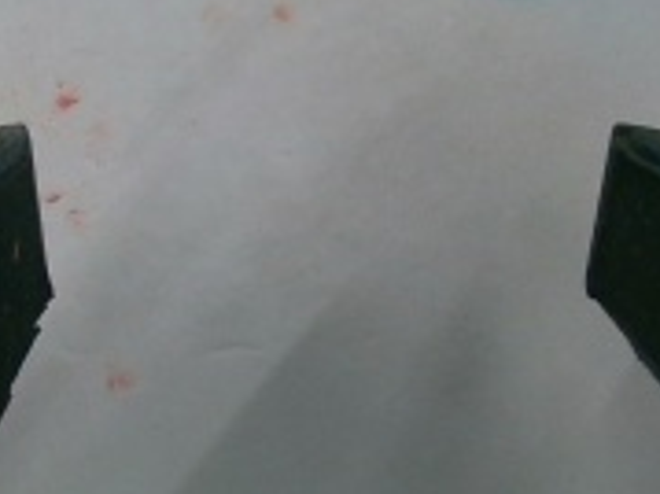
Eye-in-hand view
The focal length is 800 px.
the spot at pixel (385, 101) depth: 142 millimeters.
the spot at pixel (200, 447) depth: 126 millimeters.
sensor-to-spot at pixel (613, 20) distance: 140 millimeters.
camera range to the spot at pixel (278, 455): 124 millimeters.
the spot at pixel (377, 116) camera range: 141 millimeters.
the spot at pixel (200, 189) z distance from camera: 142 millimeters.
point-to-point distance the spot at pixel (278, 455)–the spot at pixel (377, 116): 60 millimeters.
